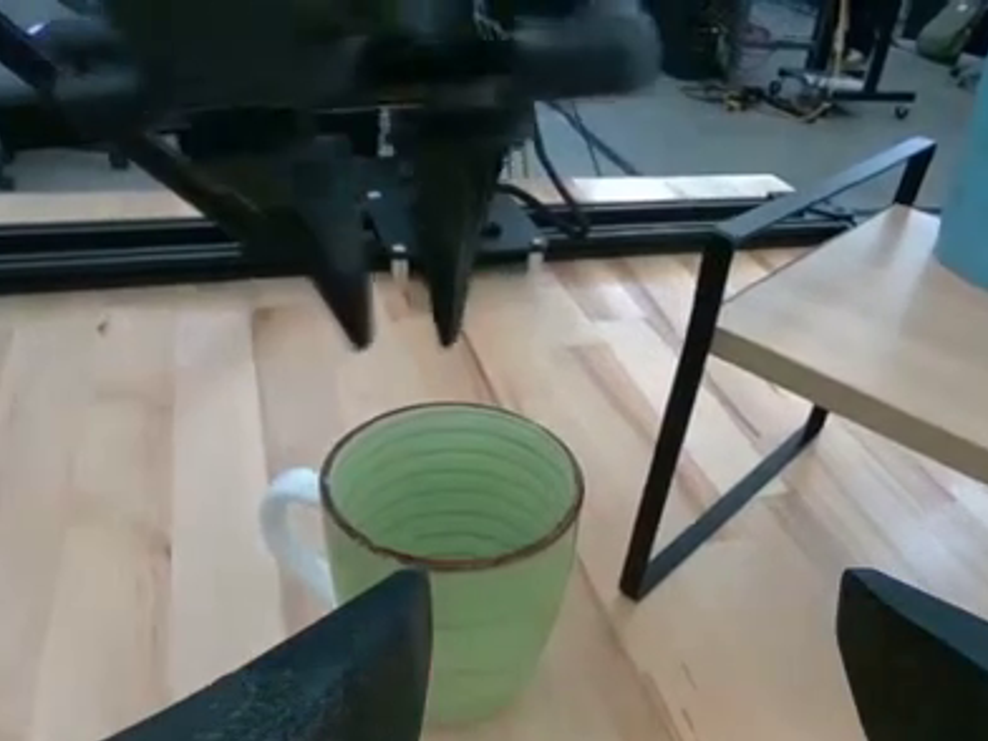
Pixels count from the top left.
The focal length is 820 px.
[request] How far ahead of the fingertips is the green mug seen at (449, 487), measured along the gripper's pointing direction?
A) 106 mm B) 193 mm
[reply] B) 193 mm
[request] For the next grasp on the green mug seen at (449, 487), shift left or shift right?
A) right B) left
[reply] B) left
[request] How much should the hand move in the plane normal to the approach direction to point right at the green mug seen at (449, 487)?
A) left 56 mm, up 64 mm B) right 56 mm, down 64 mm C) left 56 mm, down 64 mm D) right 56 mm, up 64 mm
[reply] C) left 56 mm, down 64 mm
